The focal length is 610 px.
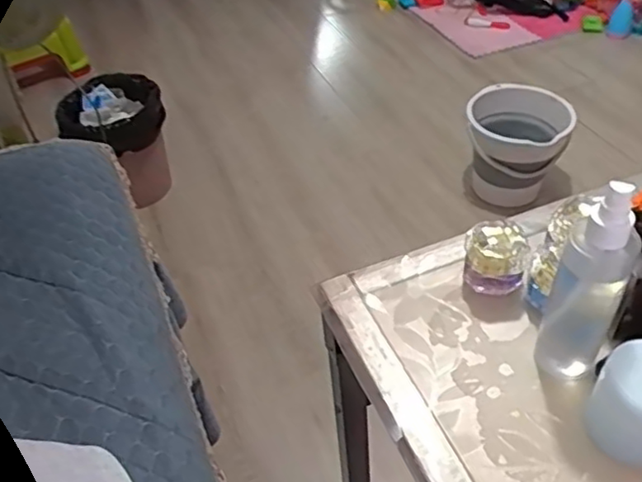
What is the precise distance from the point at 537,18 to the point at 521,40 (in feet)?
0.318

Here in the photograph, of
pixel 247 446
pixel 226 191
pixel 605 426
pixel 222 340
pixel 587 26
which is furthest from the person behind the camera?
pixel 587 26

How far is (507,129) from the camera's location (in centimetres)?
151.5

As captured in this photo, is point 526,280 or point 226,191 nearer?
point 526,280

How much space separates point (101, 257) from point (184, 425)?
278mm

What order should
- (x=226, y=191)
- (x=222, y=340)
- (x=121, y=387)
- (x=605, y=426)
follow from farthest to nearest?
(x=226, y=191)
(x=222, y=340)
(x=121, y=387)
(x=605, y=426)

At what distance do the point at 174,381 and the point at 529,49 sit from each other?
1.937m

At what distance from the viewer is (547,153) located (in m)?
1.490

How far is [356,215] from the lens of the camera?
5.436ft

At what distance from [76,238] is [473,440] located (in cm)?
62.7

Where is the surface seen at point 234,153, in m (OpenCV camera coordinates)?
(-0.217, -0.219, 1.548)

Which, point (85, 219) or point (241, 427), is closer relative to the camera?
point (85, 219)

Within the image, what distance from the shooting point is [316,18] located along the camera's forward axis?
2643 mm

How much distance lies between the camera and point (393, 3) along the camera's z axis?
230.1 centimetres

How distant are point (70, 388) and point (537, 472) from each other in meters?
0.526

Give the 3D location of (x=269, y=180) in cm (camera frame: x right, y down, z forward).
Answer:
(-13.4, -15.7, 159.4)

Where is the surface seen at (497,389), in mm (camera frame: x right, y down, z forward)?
(137, 116, 478)

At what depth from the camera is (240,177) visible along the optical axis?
1.581 metres

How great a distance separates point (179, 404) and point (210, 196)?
96.5 centimetres

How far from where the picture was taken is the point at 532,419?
1.504 feet

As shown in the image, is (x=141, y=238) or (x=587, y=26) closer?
(x=141, y=238)

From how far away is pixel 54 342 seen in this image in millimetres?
745

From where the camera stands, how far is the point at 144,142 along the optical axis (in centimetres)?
135.5
